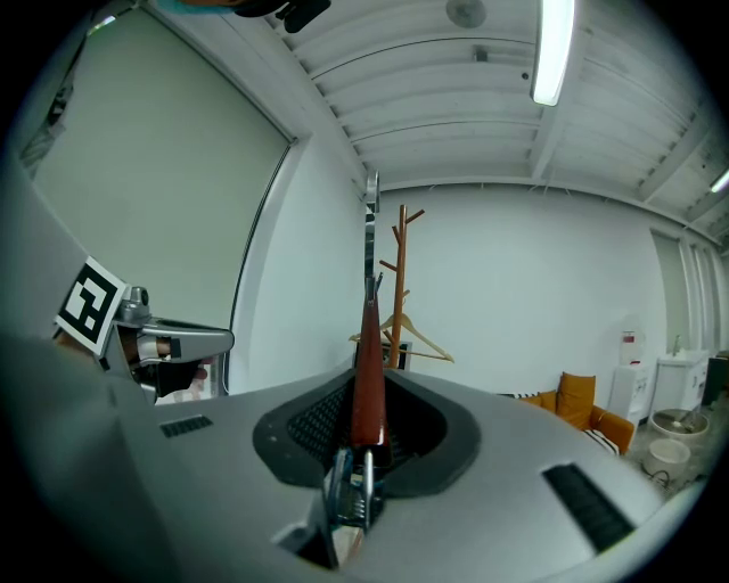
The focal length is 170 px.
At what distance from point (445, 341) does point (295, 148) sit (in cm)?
210.5

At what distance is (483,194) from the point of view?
1538 millimetres

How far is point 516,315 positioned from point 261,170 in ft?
7.730

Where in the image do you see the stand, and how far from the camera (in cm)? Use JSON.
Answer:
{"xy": [400, 276], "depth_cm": 66.8}

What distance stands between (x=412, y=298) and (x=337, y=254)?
827 mm

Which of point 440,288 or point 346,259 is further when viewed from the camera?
point 346,259

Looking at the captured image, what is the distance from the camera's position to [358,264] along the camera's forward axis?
194.2 cm

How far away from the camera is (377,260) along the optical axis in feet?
6.060

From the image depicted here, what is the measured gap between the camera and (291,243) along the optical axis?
1077mm

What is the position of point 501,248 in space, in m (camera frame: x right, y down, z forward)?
(1.258, -0.368, 1.365)

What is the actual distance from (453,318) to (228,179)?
200.3 cm

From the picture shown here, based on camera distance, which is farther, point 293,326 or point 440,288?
point 440,288

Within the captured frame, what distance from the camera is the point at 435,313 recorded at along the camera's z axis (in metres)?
1.483

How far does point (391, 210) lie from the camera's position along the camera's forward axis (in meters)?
1.939

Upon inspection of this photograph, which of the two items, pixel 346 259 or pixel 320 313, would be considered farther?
pixel 346 259

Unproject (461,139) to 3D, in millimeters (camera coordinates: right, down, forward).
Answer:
(910, -1443, 1237)

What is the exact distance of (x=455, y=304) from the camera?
1434 mm

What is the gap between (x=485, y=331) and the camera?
1273 millimetres
